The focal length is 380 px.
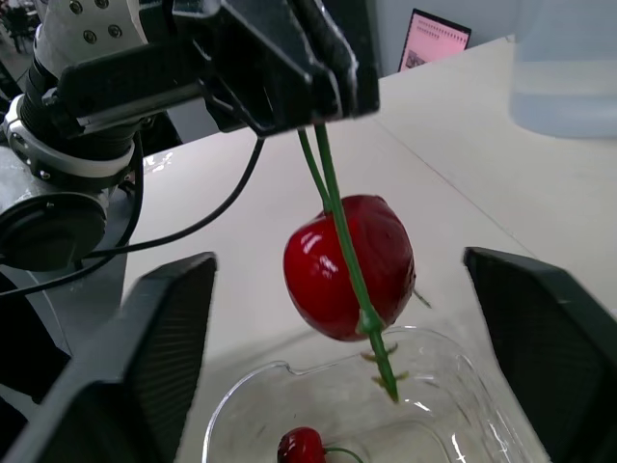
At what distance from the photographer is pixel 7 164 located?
218 millimetres

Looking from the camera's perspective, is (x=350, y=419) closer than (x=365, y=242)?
No

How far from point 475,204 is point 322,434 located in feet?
0.900

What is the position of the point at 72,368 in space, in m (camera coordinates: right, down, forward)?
(-0.036, 0.020, 0.057)

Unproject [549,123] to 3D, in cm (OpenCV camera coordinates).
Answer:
(29.2, -13.5, 45.5)

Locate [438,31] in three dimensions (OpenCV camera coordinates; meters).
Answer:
(0.313, -0.496, 0.911)

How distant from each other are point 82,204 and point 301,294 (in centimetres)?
20.4

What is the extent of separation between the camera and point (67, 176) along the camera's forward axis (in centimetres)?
21.8

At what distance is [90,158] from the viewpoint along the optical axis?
0.218 metres

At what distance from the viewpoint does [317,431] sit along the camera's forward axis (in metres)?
0.259

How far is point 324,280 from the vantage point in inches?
3.23

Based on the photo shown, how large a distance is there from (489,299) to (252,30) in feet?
0.256

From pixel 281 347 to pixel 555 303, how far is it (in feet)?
0.904

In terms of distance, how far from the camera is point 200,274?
0.279ft

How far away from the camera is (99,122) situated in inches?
4.19

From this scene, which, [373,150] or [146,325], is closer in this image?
[146,325]

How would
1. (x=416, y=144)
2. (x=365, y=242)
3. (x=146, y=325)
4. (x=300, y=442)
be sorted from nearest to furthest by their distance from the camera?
(x=146, y=325), (x=365, y=242), (x=300, y=442), (x=416, y=144)

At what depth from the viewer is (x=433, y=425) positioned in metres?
0.244

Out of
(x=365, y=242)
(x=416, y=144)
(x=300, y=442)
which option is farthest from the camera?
(x=416, y=144)

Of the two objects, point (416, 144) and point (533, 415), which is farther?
point (416, 144)

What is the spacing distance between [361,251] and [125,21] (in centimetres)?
16.3

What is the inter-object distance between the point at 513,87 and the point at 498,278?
51.3 cm

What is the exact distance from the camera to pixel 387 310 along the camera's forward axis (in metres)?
0.088
